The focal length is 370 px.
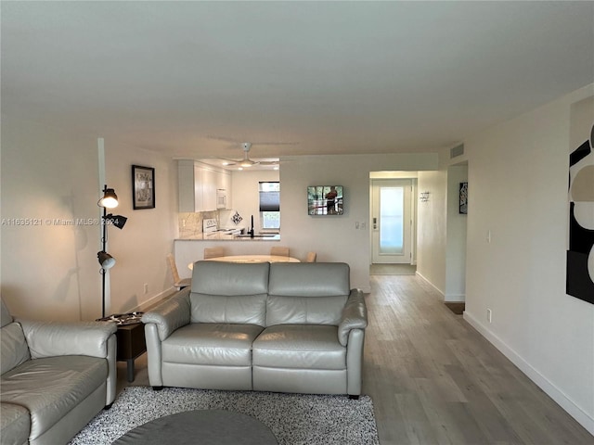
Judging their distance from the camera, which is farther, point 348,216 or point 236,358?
point 348,216

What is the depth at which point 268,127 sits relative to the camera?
12.7 ft

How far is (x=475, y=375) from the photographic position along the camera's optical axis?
330cm

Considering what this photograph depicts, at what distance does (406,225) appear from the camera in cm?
919

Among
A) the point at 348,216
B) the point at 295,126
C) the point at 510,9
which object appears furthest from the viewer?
the point at 348,216

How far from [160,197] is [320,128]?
3.29 meters

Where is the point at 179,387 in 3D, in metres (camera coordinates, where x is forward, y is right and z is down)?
(3.05, -0.98, 1.38)

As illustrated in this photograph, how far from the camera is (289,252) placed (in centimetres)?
629

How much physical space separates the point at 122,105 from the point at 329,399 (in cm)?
290

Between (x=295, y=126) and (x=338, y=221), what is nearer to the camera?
(x=295, y=126)

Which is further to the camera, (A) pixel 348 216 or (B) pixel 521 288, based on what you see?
(A) pixel 348 216

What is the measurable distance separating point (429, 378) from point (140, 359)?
2777mm

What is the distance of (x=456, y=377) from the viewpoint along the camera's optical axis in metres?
3.25

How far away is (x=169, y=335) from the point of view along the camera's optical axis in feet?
10.0

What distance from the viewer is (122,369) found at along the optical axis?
346 cm

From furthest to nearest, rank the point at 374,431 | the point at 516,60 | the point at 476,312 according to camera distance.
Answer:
the point at 476,312
the point at 374,431
the point at 516,60

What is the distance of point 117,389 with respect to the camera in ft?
10.0

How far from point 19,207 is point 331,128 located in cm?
309

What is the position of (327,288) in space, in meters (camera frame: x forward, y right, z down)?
(3.55, 0.29, 0.64)

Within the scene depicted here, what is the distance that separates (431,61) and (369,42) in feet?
1.58

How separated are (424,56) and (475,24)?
1.21 feet

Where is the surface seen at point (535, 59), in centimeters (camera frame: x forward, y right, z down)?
(209, 137, -93)

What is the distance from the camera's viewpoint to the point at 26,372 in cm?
245
